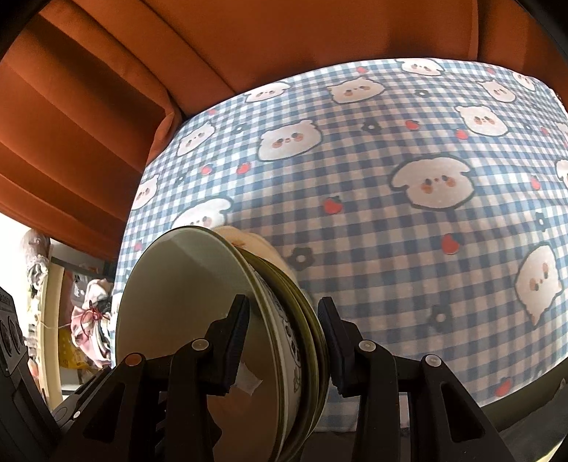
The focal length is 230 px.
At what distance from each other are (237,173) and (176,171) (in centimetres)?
16.4

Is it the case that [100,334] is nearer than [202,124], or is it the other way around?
[202,124]

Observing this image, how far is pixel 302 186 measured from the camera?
11.14 inches

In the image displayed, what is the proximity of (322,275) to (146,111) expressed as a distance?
624 millimetres

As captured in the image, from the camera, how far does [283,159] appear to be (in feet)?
1.027

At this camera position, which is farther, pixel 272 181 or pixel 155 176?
pixel 155 176

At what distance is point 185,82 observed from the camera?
37.5cm

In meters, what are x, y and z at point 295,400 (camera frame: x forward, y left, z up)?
(0.065, -0.004, -0.061)

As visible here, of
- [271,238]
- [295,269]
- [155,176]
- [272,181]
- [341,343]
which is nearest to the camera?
[341,343]

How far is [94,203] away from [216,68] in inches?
24.37

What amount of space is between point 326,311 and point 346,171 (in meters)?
0.215

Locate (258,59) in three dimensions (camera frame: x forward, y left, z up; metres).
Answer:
(0.367, 0.051, 0.359)

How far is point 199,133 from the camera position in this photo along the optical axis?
43.7 cm

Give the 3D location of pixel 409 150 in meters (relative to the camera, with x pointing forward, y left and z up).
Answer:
(0.251, -0.164, 0.108)

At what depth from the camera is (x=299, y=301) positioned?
96 mm

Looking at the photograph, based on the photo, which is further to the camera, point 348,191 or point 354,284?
point 348,191

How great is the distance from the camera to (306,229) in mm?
257

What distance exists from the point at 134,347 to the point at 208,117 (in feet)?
1.599

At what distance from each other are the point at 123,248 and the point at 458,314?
55.8cm

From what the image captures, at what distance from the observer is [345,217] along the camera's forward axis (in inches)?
9.71

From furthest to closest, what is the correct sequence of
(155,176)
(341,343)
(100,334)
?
(100,334) > (155,176) > (341,343)

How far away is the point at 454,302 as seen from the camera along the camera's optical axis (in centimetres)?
16.9

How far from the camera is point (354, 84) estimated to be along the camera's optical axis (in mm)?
341
